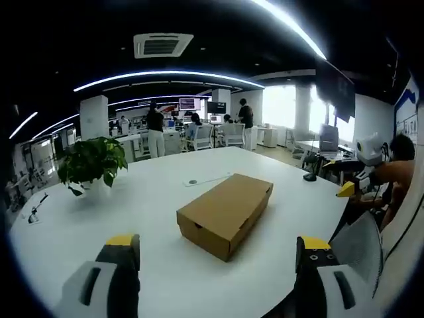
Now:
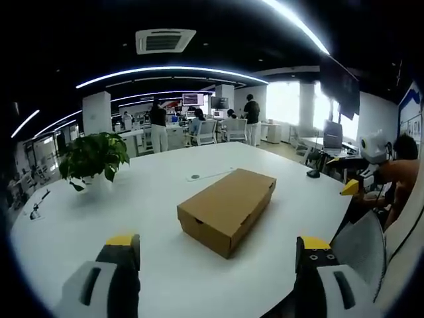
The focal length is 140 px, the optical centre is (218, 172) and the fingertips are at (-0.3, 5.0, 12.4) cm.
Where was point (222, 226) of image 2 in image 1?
[221, 230]
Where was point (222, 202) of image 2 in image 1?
[221, 207]
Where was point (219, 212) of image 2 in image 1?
[218, 216]
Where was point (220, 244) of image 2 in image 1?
[219, 248]
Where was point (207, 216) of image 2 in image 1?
[206, 220]
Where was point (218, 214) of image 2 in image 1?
[217, 218]
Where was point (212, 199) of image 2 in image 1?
[210, 204]
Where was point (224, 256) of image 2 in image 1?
[223, 259]
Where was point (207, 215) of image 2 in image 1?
[205, 220]
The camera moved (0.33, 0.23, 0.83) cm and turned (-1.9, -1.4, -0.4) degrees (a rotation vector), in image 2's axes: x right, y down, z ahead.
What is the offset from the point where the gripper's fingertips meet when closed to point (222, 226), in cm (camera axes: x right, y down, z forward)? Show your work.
Same point in image 1: (221, 230)
Lens distortion: small
Corrected for the turn = (221, 230) rotated by (1.9, 1.4, 0.4) degrees = (224, 225)
Shift in x = 224 − 222 = 2 px, too small to triangulate
Depth by eye ≈ 26.7 cm
Right of the camera ≈ 0.9 cm
Down from the camera ≈ 10.7 cm
From the fingertips = (right, down, depth) − fingertips = (0.9, 10.7, 26.7) − (-0.3, 5.0, 12.4) = (1.2, 5.7, 14.3) cm
Between the fingers? no
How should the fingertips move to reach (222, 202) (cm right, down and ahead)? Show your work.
Same point in image 1: (221, 207)
Lens distortion: small
Corrected for the turn = (221, 207) rotated by (1.9, 1.4, 0.4) degrees = (224, 202)
Shift in x = 224 − 222 = 2 px, too small to triangulate
Depth by eye ≈ 34.0 cm
Right of the camera = (x − centre x) × depth / focal length = (222 − 218) × 34.0 / 140 = 1.0 cm
Down from the camera = (y − centre y) × depth / focal length = (202 − 172) × 34.0 / 140 = 7.3 cm
From the fingertips = (right, down, depth) − fingertips = (1.0, 7.3, 34.0) − (-0.3, 5.0, 12.4) = (1.3, 2.3, 21.6) cm
Between the fingers? no
